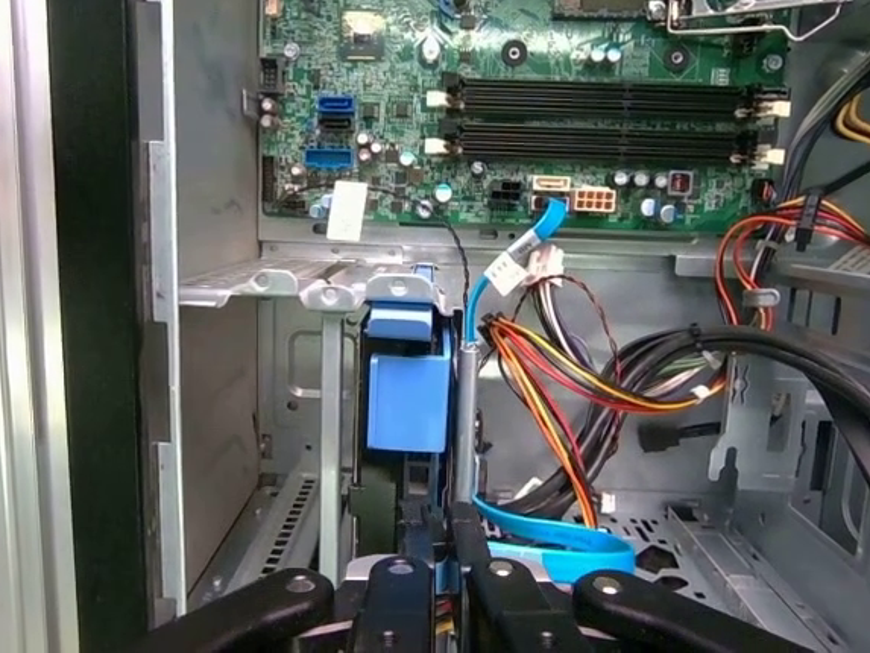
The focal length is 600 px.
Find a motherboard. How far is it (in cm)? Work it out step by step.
Pixel: (482, 72)
Edge pixels: (262, 70), (783, 80)
Size in pixels = √((783 - 262)² + (80 - 70)²) = 521 px
Real size ≈ 24.2 cm
Distance from the camera = focal length · real size / size in pixels = 600 · 24.2 / 521 = 27.9 cm
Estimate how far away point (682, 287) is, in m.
0.30
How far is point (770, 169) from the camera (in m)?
0.28
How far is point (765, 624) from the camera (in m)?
0.23
